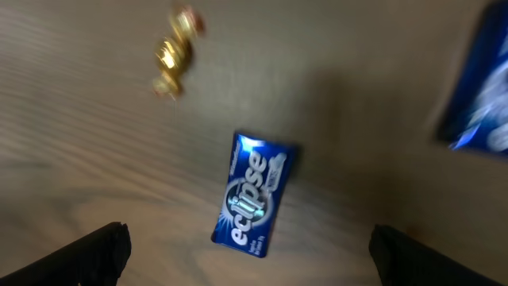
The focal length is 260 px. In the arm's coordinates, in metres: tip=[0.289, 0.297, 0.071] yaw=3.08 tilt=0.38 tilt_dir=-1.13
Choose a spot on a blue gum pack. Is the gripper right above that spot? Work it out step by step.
Blue gum pack: pixel (254, 195)
Spot straight below the gripper: (273, 180)
Offset right in the picture ≈ -0.012 m
Offset up in the picture ≈ -0.011 m
Picture right, in the arm's axes = (cos(yaw), sin(yaw)) = (cos(3.08), sin(3.08)) = (-0.998, 0.062)
Picture up, in the arm's axes = (-sin(yaw), cos(yaw)) = (-0.062, -0.998)
Move = offset right × picture right + offset up × picture up = -0.012 × (-0.998, 0.062) + (-0.011) × (-0.062, -0.998) = (0.013, 0.010) m
New position = tip + move = (0.289, 0.297) + (0.013, 0.010) = (0.302, 0.307) m
Length of the move = √(0.013² + 0.010²) = 0.016 m
Lined up (within 0.02 m)? 0.016 < 0.02, so yes
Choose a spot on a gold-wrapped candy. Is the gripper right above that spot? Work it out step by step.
Gold-wrapped candy: pixel (175, 52)
Spot straight below the gripper: (273, 180)
Offset right in the picture ≈ -0.069 m
Offset up in the picture ≈ 0.078 m
Picture right, in the arm's axes = (cos(yaw), sin(yaw)) = (cos(3.08), sin(3.08)) = (-0.998, 0.062)
Picture up, in the arm's axes = (-sin(yaw), cos(yaw)) = (-0.062, -0.998)
Move = offset right × picture right + offset up × picture up = -0.069 × (-0.998, 0.062) + 0.078 × (-0.062, -0.998) = (0.064, -0.082) m
New position = tip + move = (0.289, 0.297) + (0.064, -0.082) = (0.353, 0.215) m
Length of the move = √(0.064² + (-0.082)²) = 0.104 m
Lined up (within 0.02 m)? 0.104 ≥ 0.02, so no
